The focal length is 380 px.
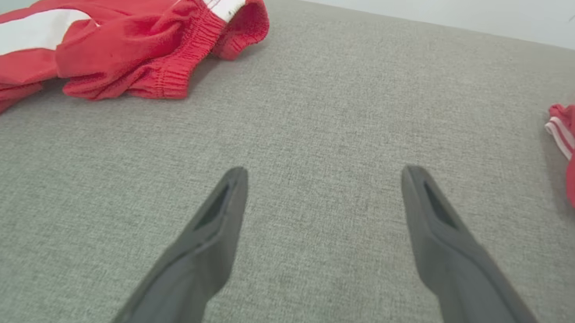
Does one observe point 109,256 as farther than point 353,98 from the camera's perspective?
No

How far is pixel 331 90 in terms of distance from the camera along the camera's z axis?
11.15 inches

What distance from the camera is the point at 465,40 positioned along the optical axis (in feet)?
1.276

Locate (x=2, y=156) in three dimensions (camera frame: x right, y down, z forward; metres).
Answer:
(-0.168, -0.003, 0.232)

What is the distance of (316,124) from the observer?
254mm

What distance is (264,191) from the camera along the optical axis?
0.699ft

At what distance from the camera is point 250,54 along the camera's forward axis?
0.325 metres

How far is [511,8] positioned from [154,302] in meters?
0.669

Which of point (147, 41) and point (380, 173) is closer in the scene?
point (380, 173)

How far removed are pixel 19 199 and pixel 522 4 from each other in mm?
664

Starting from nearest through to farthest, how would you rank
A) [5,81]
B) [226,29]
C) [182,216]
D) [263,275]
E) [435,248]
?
[435,248] → [263,275] → [182,216] → [5,81] → [226,29]

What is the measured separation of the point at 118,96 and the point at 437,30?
32.9 cm

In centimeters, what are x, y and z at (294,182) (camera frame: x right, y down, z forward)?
(0.4, 1.2, 21.8)

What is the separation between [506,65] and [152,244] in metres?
0.333

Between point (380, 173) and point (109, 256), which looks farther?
point (380, 173)

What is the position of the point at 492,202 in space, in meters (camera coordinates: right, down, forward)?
(0.118, 0.024, 0.208)

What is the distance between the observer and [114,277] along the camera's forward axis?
178mm

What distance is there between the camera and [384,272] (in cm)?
18.0

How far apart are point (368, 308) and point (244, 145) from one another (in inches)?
4.80

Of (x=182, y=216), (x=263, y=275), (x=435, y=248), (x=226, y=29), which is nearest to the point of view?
(x=435, y=248)

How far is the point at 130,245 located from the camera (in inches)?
7.49

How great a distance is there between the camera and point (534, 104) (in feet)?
0.928

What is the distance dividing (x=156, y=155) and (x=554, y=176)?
0.246 m
